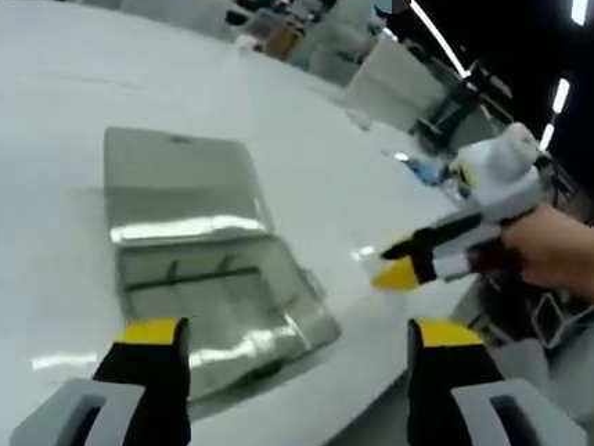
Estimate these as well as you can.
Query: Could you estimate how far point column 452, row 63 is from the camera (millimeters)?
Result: 3950mm or so.
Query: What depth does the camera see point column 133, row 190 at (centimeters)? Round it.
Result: Roughly 23cm.
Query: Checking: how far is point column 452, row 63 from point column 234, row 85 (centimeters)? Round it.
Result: Looks like 489cm.
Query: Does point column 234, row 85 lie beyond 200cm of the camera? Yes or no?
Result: no
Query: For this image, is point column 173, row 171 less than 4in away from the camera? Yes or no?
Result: no
